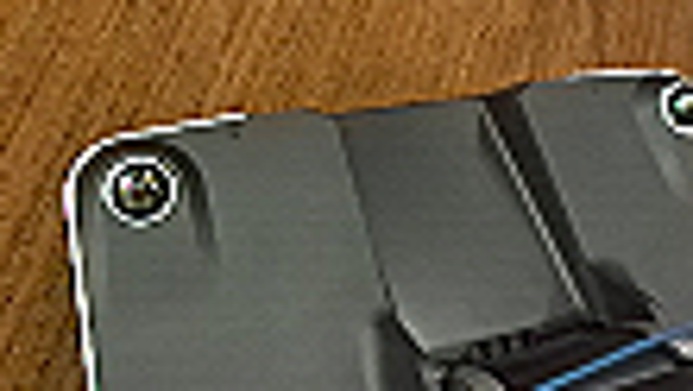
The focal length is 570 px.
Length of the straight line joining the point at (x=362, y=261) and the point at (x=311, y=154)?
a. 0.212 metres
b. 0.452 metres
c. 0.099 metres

c

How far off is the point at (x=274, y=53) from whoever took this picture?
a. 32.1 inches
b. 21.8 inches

a

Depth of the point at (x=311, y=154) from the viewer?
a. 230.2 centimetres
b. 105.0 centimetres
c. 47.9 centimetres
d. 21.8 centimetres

c

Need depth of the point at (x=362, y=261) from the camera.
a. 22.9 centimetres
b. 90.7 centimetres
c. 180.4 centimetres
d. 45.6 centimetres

d

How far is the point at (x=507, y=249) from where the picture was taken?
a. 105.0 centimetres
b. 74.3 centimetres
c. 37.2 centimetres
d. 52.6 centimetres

d

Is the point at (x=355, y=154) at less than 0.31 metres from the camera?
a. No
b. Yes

a

